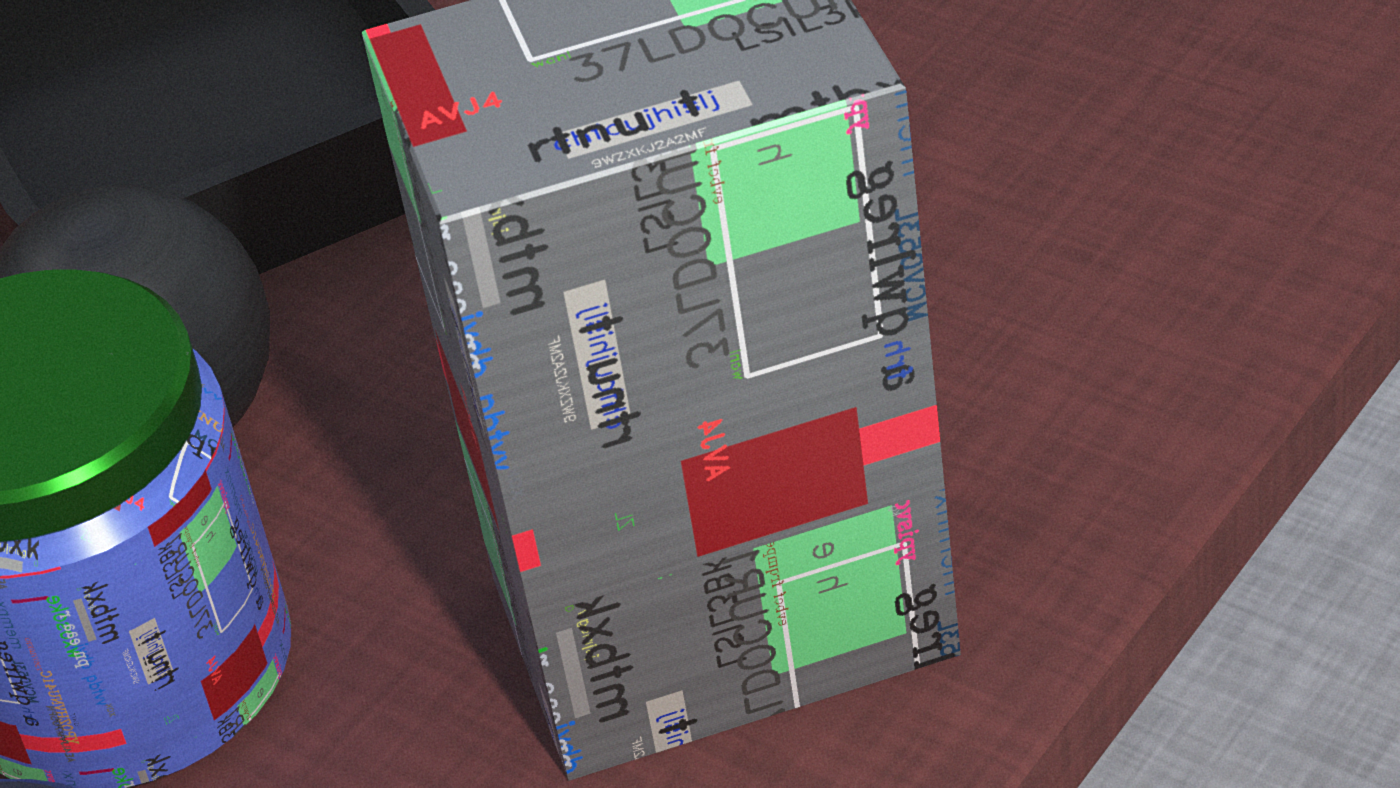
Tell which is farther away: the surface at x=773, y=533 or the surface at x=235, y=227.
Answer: The surface at x=235, y=227
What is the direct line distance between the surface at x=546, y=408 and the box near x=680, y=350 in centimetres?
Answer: 3.0cm
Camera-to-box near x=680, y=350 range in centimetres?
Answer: 64.9cm
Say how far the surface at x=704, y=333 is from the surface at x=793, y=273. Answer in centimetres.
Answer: 2.2cm
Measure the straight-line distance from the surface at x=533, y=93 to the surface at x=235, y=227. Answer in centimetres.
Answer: 24.2cm
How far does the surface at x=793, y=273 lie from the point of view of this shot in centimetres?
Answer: 64.5cm
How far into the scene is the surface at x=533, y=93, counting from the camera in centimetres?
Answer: 63.5cm
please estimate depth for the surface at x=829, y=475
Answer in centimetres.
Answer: 68.5cm
